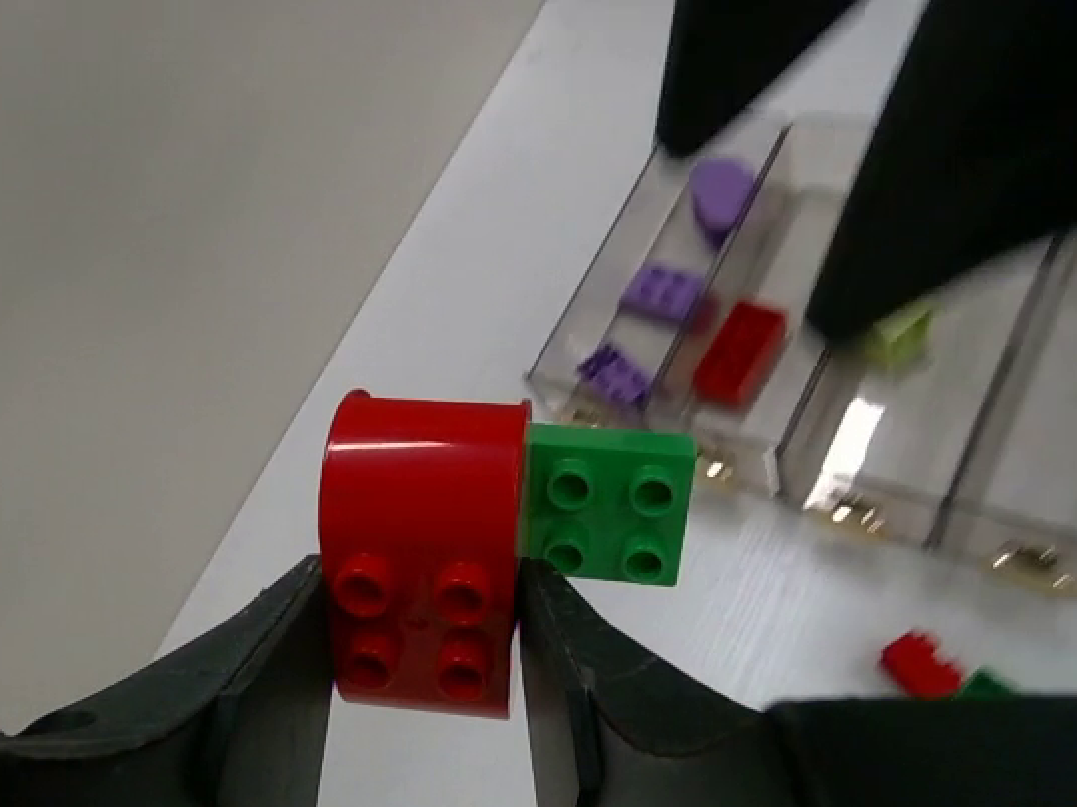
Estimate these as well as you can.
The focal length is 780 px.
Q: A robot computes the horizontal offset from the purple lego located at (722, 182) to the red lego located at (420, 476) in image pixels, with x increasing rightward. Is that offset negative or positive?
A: negative
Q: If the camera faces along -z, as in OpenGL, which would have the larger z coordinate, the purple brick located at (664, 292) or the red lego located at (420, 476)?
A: the red lego
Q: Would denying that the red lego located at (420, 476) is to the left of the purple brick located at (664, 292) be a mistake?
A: yes
